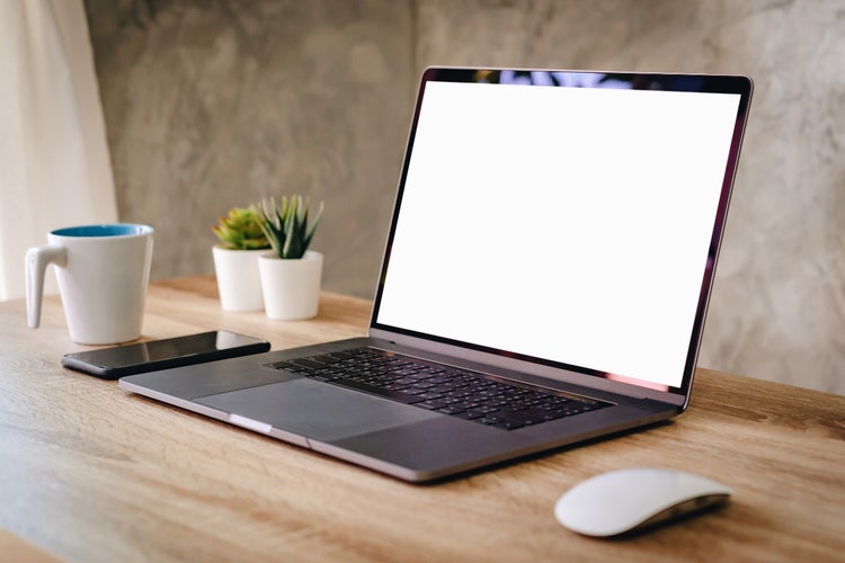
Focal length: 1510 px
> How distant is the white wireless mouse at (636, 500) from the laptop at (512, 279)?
Looks like 30.6 centimetres.
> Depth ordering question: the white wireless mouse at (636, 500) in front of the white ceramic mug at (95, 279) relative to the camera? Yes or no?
Yes.
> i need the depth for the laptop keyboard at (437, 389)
Depth: 97.7 centimetres.
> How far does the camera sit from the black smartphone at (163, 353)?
I'd estimate 109.1 centimetres.
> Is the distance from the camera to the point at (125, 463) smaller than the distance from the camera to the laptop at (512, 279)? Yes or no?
Yes.
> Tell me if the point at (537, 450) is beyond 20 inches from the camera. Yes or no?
Yes.
